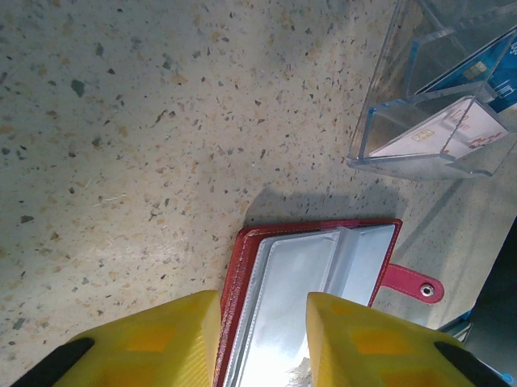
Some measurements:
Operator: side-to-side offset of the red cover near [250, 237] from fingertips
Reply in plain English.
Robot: Approximately 0.5 cm left.
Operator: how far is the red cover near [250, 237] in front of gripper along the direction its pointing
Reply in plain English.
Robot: 4.7 cm in the pointing direction.
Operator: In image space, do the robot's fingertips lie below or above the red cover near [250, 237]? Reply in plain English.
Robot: The robot's fingertips appear below the red cover near [250, 237] in the frame.
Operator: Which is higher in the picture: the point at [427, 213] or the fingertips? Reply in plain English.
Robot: The point at [427, 213] is higher in the picture.
